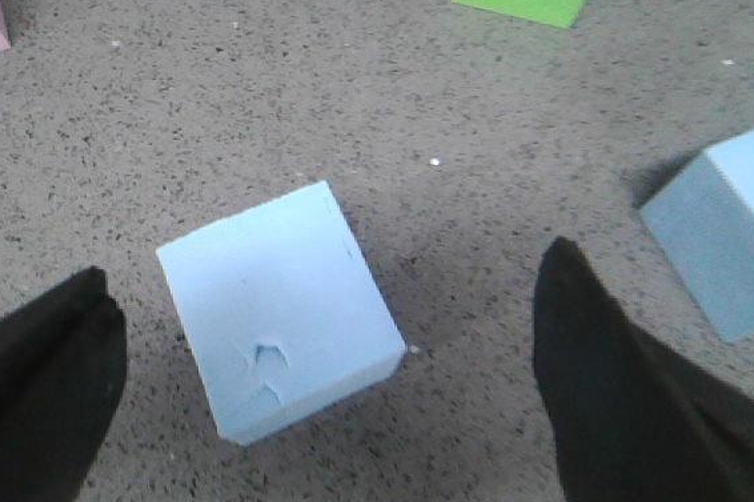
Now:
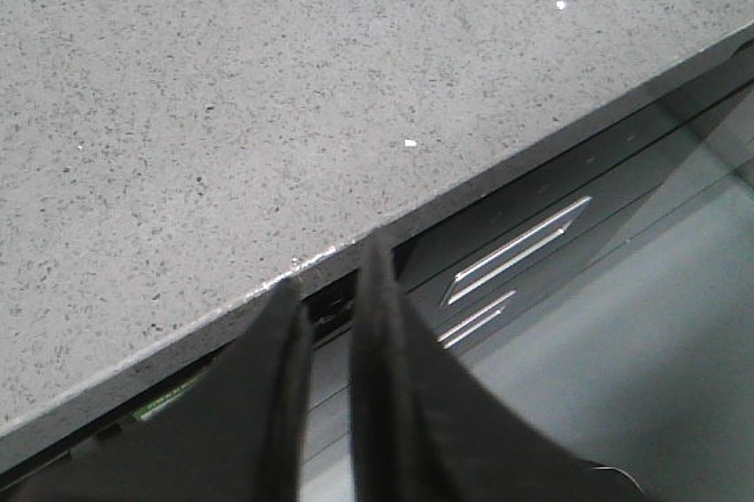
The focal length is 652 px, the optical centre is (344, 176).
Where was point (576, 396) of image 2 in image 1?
out of view
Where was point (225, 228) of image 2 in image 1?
out of view
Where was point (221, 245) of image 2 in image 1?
out of view
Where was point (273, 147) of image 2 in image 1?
out of view
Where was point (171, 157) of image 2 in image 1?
out of view
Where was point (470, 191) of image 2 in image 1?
out of view
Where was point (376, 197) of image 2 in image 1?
out of view
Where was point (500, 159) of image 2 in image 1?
out of view
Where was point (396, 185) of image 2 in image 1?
out of view
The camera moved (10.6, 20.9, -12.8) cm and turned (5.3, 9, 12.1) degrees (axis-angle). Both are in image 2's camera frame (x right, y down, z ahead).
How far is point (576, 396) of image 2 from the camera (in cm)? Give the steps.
Match in image 1: out of view, so can't triangulate
Depth ~ 111.7 cm
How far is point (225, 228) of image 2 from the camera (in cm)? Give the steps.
Match in image 1: out of view, so can't triangulate
Depth ~ 29.5 cm
